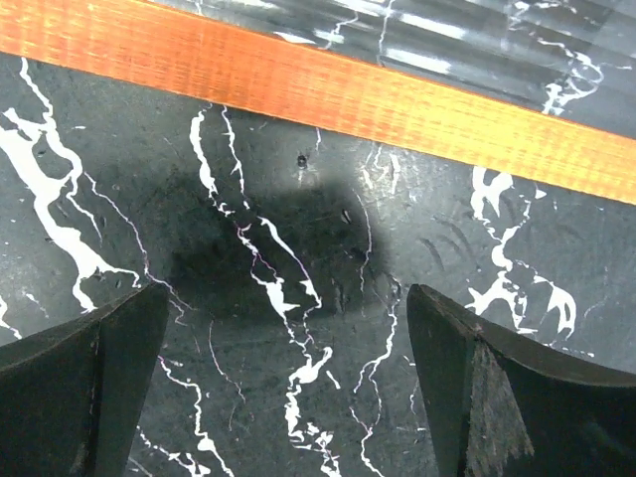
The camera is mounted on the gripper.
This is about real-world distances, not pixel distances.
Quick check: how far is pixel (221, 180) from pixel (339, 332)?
The actual distance between pixel (221, 180) and pixel (339, 332) is close to 8 cm.

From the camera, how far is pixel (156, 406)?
The distance between the lens and pixel (156, 406) is 18 cm.

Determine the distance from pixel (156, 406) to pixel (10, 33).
As the crow flies, pixel (156, 406) to pixel (10, 33) is 14 cm.

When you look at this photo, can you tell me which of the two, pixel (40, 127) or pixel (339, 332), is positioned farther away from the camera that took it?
Of pixel (40, 127) and pixel (339, 332), the camera is farther from pixel (339, 332).

